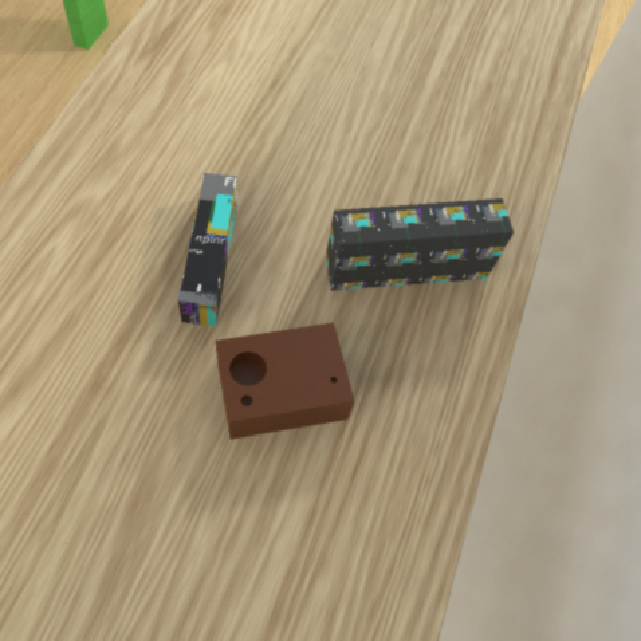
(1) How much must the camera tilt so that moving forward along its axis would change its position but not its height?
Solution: About 61°
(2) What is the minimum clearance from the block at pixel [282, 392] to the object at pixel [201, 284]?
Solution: About 4.5 centimeters
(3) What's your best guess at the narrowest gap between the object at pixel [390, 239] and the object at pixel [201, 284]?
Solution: About 11.9 centimeters
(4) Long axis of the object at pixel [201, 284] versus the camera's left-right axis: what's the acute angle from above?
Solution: About 86°
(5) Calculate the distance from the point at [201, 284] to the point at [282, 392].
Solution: About 15.7 centimeters
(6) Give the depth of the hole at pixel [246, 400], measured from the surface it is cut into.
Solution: About 1.0 centimeters
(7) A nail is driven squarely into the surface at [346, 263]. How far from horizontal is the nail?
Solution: About 0°
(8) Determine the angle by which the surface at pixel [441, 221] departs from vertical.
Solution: About 90°
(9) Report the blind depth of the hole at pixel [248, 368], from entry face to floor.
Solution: About 2.5 centimeters
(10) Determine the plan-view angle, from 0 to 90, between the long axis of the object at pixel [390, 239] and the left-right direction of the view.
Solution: About 8°
